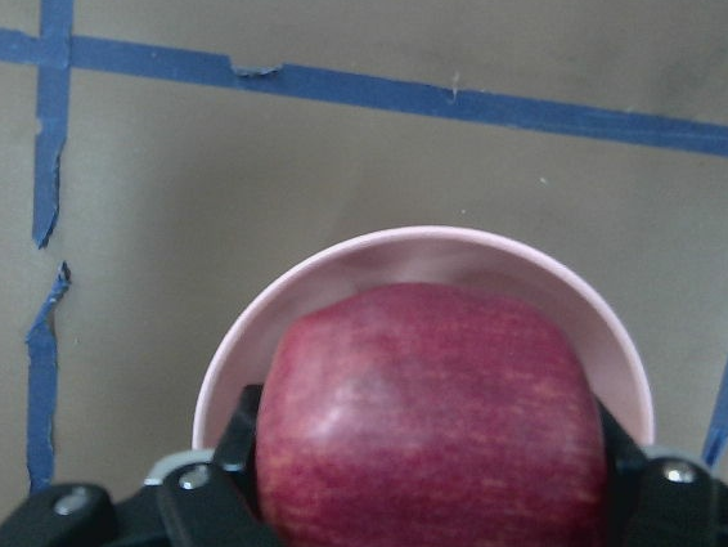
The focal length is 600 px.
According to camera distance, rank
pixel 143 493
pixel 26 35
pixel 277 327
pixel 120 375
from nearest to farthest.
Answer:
1. pixel 143 493
2. pixel 277 327
3. pixel 26 35
4. pixel 120 375

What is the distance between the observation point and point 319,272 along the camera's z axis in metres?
0.162

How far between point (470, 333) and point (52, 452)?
0.167 metres

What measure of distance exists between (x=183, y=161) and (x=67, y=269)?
0.054m

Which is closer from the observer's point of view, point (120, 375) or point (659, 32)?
point (659, 32)

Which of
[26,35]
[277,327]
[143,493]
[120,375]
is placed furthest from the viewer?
[120,375]

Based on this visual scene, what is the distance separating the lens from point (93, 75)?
0.615 feet

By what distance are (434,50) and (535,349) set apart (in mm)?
106

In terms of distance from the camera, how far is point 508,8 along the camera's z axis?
0.185 metres

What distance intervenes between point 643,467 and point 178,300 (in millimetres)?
150

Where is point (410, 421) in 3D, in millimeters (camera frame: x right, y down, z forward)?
(9, 28, 114)

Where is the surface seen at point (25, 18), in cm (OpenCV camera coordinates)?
(-10.4, -7.8, 18.4)

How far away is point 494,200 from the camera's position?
0.650 ft

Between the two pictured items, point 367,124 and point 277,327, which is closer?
point 277,327

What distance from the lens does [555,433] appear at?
11.5cm

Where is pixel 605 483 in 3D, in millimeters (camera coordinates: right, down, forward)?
(48, 42, 119)

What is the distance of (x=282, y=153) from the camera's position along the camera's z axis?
19.4cm

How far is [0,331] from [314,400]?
0.142 meters

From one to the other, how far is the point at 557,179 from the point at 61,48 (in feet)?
0.532

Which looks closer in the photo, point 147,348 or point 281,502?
point 281,502

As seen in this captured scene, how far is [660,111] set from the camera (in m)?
0.193

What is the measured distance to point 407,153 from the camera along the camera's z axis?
0.194 m

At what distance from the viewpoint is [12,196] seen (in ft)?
0.640
